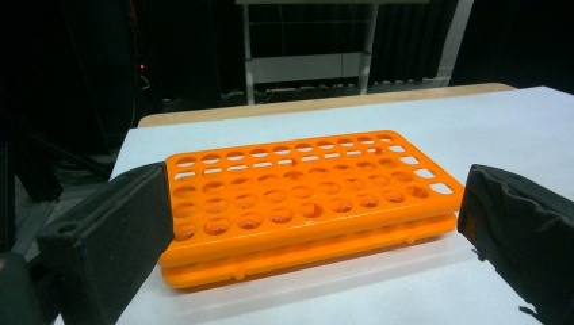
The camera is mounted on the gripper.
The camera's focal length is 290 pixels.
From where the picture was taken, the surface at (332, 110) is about 0.50 m away.
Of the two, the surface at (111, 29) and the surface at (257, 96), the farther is the surface at (257, 96).
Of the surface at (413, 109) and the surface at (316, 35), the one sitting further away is the surface at (316, 35).
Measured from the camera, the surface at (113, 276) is 0.06 m away.
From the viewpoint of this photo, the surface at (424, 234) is 0.24 m away.
